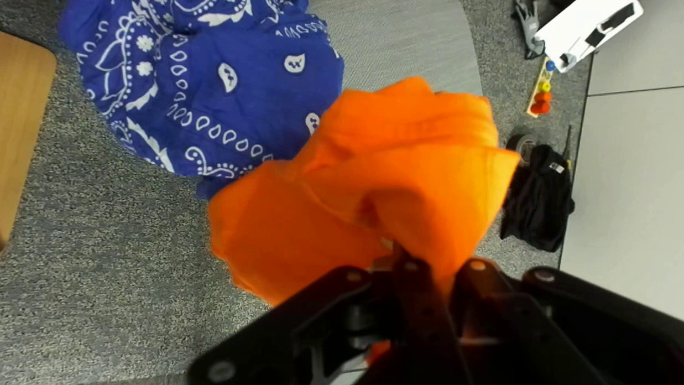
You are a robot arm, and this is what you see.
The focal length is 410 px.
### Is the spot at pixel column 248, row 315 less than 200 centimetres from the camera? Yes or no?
yes

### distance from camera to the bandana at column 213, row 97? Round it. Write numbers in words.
twenty-six centimetres

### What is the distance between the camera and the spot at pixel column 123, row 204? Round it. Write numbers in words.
one hundred centimetres

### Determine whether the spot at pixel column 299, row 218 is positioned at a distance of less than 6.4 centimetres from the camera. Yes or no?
no

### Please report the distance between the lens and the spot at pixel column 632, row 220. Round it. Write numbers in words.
one hundred thirty-four centimetres

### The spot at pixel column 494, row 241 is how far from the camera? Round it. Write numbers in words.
one hundred forty-eight centimetres

